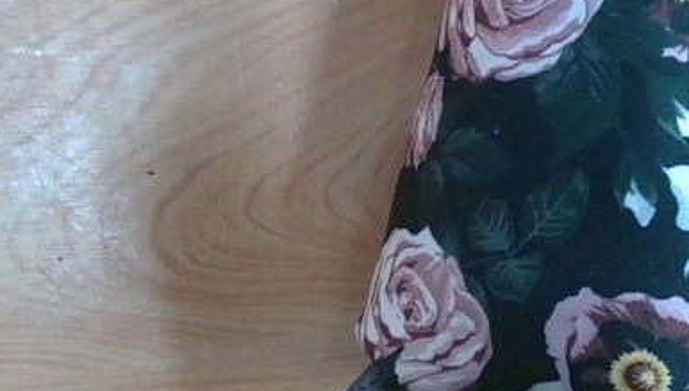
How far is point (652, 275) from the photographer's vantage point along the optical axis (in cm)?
8.5

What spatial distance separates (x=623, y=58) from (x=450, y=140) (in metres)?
0.024

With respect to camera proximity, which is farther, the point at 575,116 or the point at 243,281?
the point at 243,281

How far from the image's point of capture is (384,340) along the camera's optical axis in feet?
0.350

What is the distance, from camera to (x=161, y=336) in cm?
14.3

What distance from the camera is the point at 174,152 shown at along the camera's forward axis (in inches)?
5.37

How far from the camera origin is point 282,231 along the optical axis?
142mm

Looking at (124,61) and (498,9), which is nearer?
(498,9)

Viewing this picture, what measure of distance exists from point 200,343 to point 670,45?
9.7 centimetres

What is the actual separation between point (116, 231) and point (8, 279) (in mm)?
19

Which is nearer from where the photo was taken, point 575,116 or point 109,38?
point 575,116

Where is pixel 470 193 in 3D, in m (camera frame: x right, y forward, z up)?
(0.016, 0.097, 0.000)

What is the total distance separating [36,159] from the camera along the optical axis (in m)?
0.134

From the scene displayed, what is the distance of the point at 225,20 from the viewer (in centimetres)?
13.4

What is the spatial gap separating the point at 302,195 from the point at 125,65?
0.035 meters

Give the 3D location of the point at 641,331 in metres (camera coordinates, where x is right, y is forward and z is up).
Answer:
(0.035, 0.086, -0.016)

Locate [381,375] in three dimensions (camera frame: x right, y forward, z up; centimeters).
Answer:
(0.6, 11.6, -2.7)

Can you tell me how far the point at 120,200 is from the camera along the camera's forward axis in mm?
137

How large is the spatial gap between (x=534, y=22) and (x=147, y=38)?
0.067 metres

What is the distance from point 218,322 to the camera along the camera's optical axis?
0.144 metres
